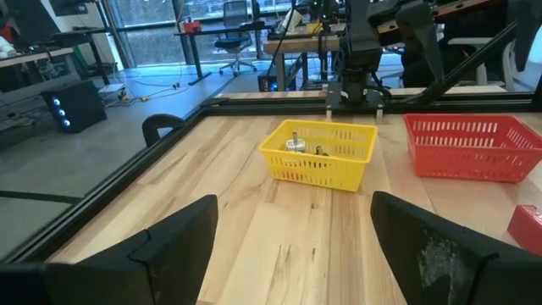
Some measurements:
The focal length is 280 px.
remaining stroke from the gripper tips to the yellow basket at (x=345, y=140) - 33.2cm
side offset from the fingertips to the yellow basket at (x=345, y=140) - Right by 10.6cm
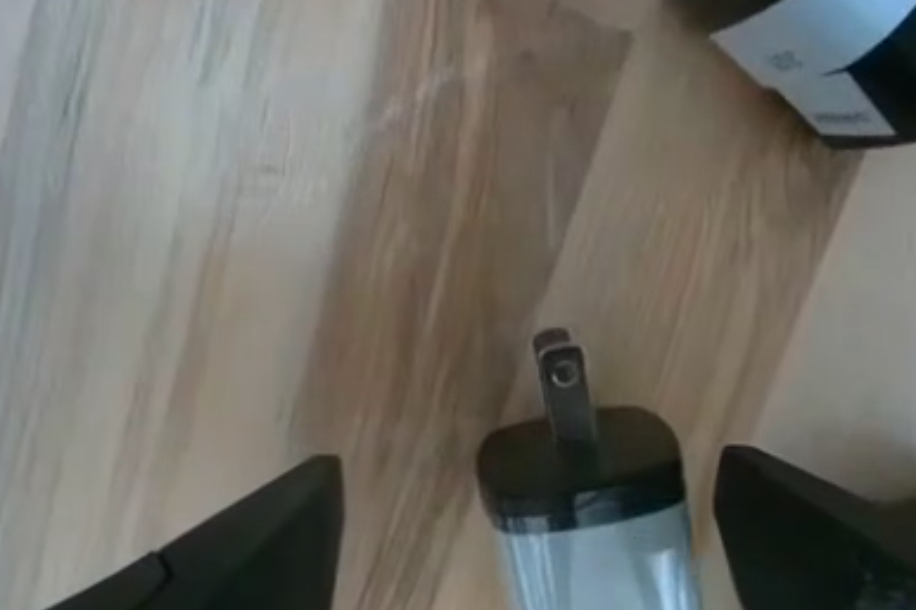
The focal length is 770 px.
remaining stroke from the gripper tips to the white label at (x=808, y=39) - 1.0cm
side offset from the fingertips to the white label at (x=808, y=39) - Right by 3.4cm
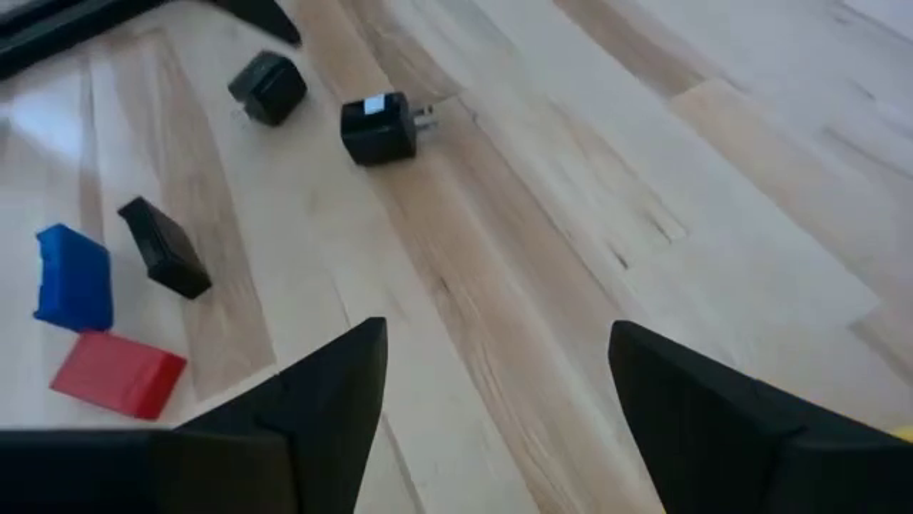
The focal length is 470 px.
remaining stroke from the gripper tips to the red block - 10.8cm
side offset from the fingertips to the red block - Left by 18.8cm
